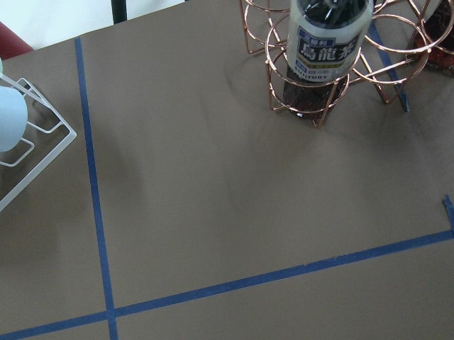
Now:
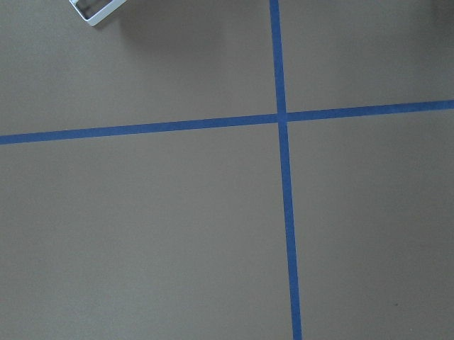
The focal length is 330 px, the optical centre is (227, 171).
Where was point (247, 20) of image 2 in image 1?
[76, 229]
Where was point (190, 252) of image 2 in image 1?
out of view
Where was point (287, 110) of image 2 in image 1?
[115, 306]
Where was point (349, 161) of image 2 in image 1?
out of view
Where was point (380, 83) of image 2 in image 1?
[193, 268]
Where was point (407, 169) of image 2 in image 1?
out of view
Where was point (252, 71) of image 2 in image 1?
[82, 274]
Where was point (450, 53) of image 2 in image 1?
[251, 230]
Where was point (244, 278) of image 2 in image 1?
out of view
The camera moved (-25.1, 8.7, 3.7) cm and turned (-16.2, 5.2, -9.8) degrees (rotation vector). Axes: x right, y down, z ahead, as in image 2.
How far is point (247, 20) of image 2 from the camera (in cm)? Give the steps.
Same point in image 1: (76, 229)
Lens distortion: small
Corrected for the turn = (76, 229) rotated by (16.2, -5.2, 9.8) degrees = (38, 105)
Parallax in x = 38 - 247 = -209 px
Pixels from centre = 38 - 227 = -189 px
Depth = (focal length * move right - pixels from centre * move ahead) / parallax = (330 * (-25.1) - (-189) * 3.7) / (-209) = (-8283 - (-699.3)) / (-209) = -7583.7 / (-209) = 36.3 cm
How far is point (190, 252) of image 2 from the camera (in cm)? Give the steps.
Same point in image 1: out of view, so can't triangulate
Depth ~ 37.4 cm
